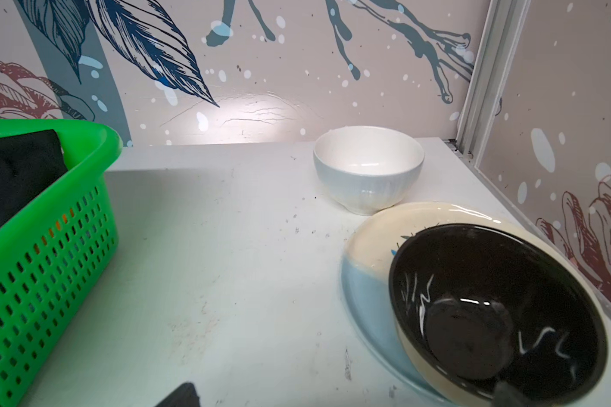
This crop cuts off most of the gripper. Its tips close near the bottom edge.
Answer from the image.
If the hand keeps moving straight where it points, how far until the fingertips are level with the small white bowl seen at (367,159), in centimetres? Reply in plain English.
The fingertips would draw level with the small white bowl seen at (367,159) after a forward move of 31.4cm.
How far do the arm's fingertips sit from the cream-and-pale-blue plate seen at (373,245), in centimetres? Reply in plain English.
From the end effector fingertips to the cream-and-pale-blue plate seen at (373,245) it is 19.4cm.
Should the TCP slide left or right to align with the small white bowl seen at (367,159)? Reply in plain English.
Relative to my fingers, the small white bowl seen at (367,159) is on my right.
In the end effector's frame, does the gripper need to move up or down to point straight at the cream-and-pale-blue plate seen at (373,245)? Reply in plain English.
In the end effector's frame, the vertical direction toward the cream-and-pale-blue plate seen at (373,245) is down.
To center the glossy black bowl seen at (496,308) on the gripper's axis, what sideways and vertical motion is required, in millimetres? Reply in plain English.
Aligning the claw with the glossy black bowl seen at (496,308) in the tool frame takes 108mm right and 48mm down.
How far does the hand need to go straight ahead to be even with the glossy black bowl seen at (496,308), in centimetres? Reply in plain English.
Along the tool axis, the glossy black bowl seen at (496,308) sits beyond the tool tip by 10.0cm.
